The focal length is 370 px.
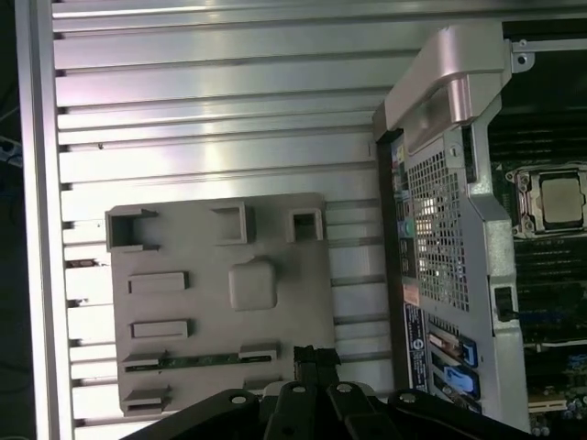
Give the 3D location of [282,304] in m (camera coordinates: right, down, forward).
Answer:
(-0.009, 0.080, 0.366)

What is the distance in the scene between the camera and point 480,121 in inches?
8.94

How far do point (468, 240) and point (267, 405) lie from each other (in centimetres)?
17.2

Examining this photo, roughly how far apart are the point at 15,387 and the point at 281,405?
4.750 ft

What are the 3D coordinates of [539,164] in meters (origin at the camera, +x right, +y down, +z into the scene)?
(0.253, -0.062, 0.367)

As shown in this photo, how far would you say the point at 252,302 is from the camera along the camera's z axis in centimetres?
22.8

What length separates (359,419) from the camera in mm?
96

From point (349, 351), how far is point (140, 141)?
307mm

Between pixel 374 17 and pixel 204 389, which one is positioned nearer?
pixel 204 389

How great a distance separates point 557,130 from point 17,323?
1460 mm

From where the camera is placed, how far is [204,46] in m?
0.381

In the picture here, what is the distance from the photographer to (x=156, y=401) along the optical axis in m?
0.335

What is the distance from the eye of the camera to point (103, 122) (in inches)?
14.75

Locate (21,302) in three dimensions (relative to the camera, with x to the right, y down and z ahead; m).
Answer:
(-0.876, 0.248, 1.163)

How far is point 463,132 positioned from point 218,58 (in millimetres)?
268

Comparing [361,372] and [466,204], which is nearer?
[466,204]

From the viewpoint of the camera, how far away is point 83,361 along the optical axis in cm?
36.5

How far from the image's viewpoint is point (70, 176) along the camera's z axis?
1.216 feet

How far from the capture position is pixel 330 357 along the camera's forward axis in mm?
153

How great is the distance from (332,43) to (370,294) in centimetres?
26.9
